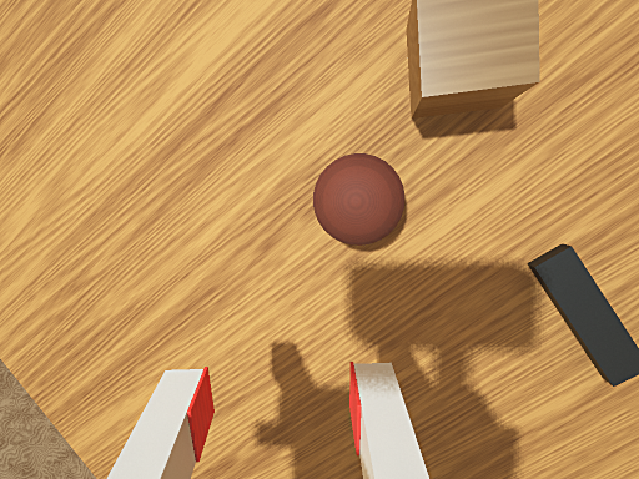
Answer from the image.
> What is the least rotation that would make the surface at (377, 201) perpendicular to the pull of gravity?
Around 25 degrees
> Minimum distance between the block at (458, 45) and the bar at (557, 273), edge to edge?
Around 63 mm
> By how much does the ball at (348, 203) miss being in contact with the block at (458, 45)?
Around 23 mm
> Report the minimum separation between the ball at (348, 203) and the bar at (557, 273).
Around 60 mm
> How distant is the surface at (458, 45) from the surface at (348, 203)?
Around 62 mm
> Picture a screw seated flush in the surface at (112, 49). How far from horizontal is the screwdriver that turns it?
Around 90 degrees
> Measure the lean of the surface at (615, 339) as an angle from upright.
Around 90 degrees
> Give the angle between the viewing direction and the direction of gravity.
Around 12 degrees
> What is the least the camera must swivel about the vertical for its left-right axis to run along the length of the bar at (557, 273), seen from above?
Around 55 degrees
